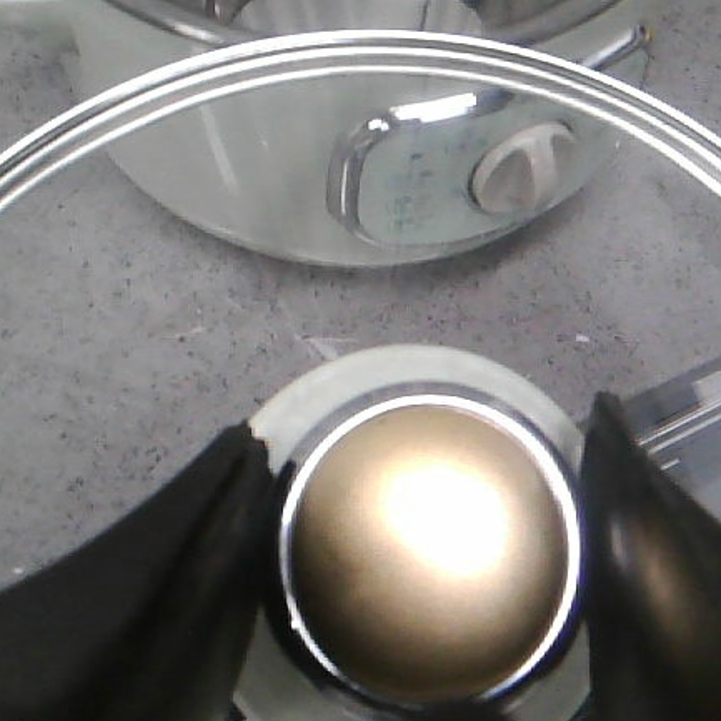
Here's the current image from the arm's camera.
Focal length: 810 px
In a re-render with exponential distance fog, which would show stronger contrast, the pot side handle or the round metal knob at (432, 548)?
the round metal knob
If a scanner swept across the photo starting from its left edge, which would it reach first, the pot side handle or the round metal knob?
the pot side handle
Which has fewer pixel columns between it and the image's left edge: the round metal knob or the pot side handle?
the pot side handle
With view-space z negative in front of the camera, would the pot side handle or the round metal knob have a z of greater magnitude? Answer the pot side handle or the round metal knob.
the pot side handle
